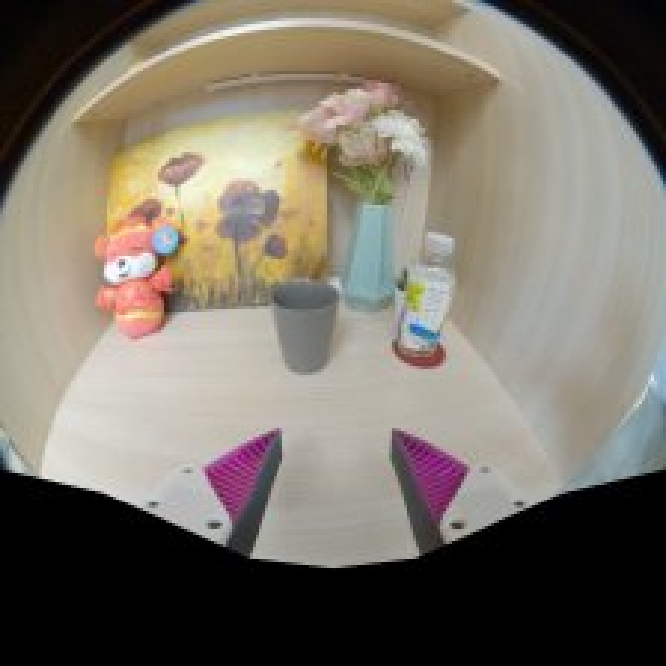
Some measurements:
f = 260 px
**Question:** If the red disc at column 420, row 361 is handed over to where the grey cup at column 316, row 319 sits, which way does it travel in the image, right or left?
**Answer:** left

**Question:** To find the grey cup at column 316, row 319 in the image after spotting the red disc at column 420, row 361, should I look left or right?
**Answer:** left

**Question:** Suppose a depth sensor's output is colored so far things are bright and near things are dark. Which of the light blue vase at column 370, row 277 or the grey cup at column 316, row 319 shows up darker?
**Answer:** the grey cup

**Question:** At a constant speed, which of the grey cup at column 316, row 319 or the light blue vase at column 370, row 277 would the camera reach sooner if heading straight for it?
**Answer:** the grey cup

